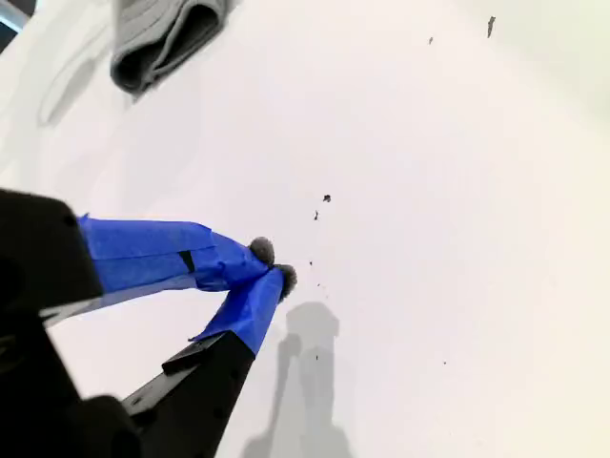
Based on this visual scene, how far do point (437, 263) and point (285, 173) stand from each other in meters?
0.082

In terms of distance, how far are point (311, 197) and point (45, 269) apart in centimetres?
12.6

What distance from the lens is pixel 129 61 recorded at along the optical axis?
0.296 m

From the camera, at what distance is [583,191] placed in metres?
0.129

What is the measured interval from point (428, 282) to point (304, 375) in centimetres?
5.6

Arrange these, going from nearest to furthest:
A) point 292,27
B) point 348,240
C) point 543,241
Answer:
point 543,241 < point 348,240 < point 292,27

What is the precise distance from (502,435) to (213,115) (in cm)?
19.7

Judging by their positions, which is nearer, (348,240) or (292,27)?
(348,240)

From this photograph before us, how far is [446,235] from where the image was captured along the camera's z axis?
0.147m

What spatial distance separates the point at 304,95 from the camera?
204 millimetres

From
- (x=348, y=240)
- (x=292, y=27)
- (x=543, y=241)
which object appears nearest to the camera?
(x=543, y=241)

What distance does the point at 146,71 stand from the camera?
283 millimetres

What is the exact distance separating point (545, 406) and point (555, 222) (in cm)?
5.3

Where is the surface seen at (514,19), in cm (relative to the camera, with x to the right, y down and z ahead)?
(7.6, -7.7, 15.9)

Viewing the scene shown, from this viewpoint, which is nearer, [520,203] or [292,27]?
[520,203]

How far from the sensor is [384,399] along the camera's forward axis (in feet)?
0.456

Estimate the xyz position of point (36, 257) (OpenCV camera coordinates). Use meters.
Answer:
(-0.040, 0.004, 0.064)

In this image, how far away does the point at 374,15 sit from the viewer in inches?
7.72

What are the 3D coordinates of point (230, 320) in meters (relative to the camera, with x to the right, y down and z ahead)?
(-0.020, 0.024, 0.112)

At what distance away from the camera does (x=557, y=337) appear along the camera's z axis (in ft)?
0.396

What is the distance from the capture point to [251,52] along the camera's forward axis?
23.6 centimetres

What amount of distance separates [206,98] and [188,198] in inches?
2.42

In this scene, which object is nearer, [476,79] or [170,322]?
[476,79]
